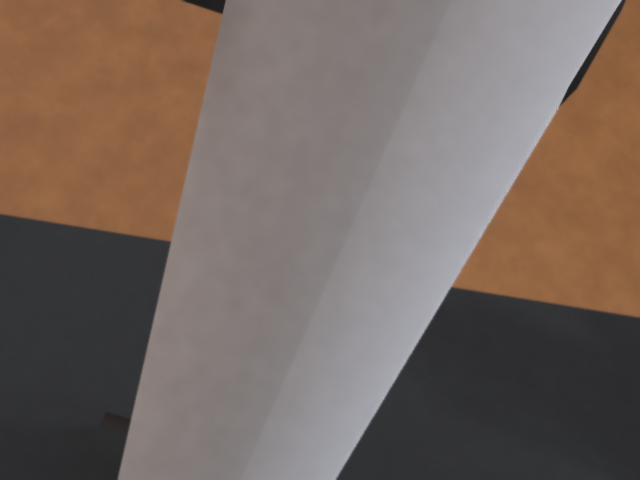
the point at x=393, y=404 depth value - 0.725m.
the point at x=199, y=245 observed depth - 0.322m.
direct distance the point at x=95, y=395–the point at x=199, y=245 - 0.394m.
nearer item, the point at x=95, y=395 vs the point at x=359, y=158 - The point at x=359, y=158.
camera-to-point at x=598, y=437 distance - 0.740m.
